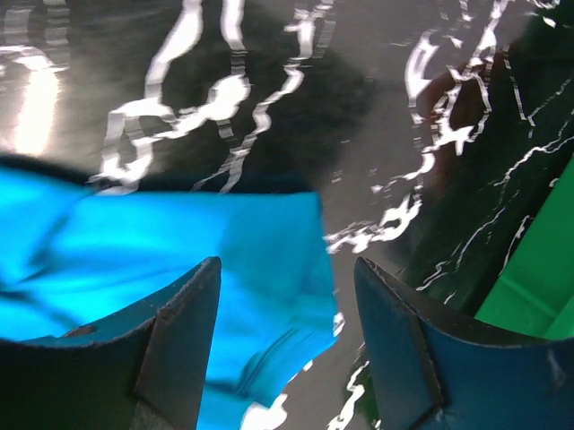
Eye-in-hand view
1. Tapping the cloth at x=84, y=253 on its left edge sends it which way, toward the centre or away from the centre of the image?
toward the centre
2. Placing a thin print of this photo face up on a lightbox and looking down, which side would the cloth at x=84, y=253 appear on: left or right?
left
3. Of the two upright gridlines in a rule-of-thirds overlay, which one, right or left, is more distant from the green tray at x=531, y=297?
left
